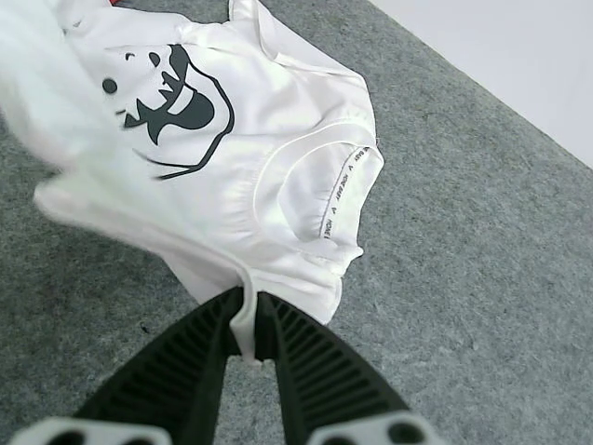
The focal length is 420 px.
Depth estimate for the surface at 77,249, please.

9.2 in

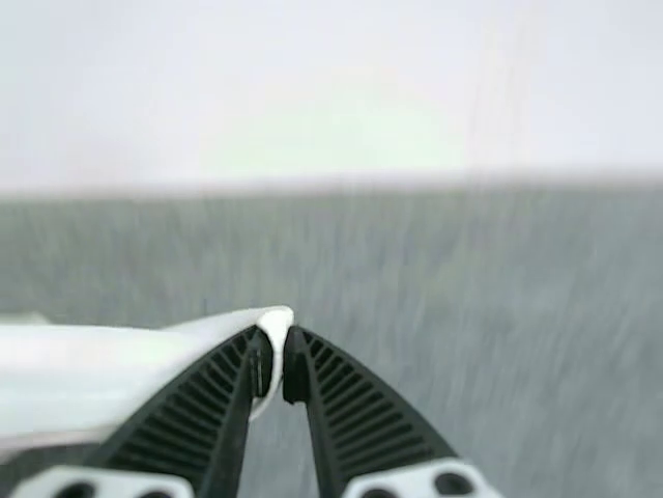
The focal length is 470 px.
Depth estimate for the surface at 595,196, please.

17.9 in

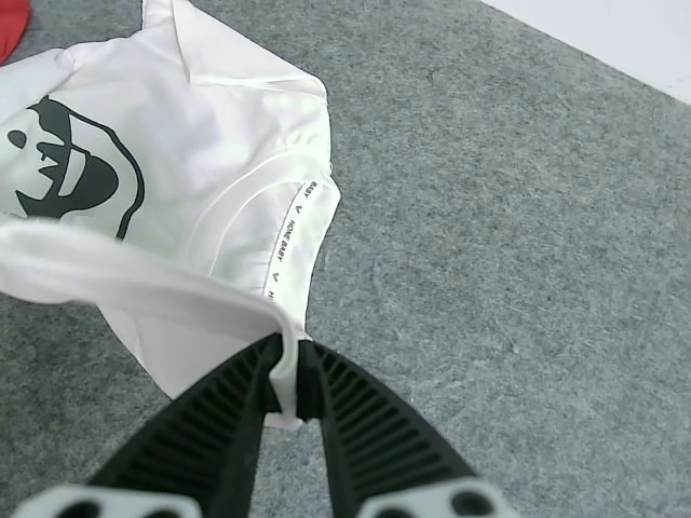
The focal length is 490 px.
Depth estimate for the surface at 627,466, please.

11.1 in

